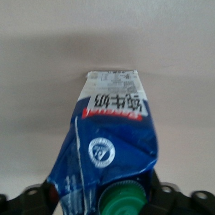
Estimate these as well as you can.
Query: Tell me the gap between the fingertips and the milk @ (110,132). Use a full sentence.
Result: Measured from the fingertips, the milk @ (110,132) is 6.3 centimeters away.
